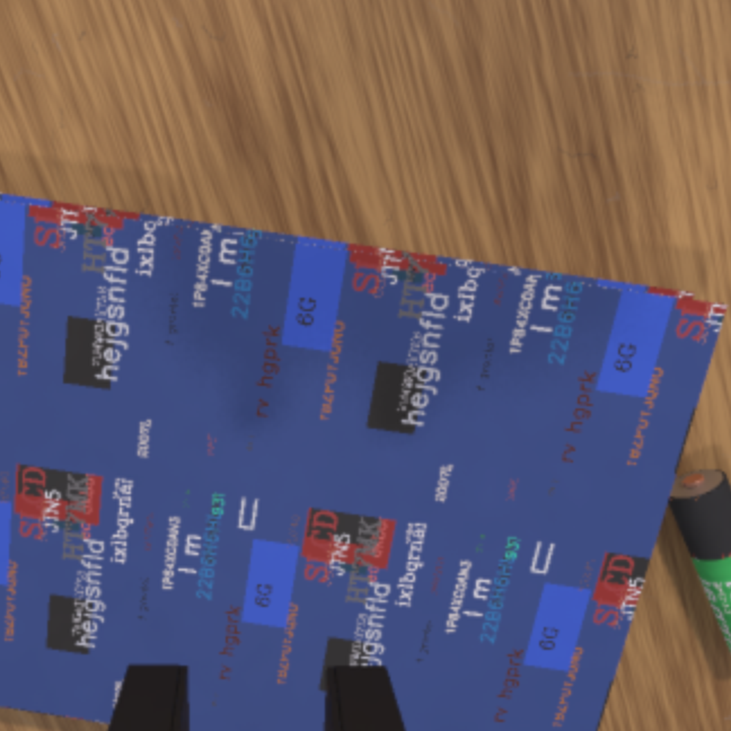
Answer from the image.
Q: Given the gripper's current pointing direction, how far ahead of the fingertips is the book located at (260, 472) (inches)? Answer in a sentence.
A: Moving straight along its axis, the tool tip reaches the level of the book located at (260, 472) after 2.9 in.
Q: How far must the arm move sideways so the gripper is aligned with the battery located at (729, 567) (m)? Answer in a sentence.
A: Seen from the wrist camera, the battery located at (729, 567) is offset from the fingertips by 0.114 m to the right.
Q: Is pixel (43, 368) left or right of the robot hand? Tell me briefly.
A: To grasp pixel (43, 368), the jaws have to slide left.
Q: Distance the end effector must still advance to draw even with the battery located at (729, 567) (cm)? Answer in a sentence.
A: To be level with the battery located at (729, 567), the gripper must still advance 7.0 cm.
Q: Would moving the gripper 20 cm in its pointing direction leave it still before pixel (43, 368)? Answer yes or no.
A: no
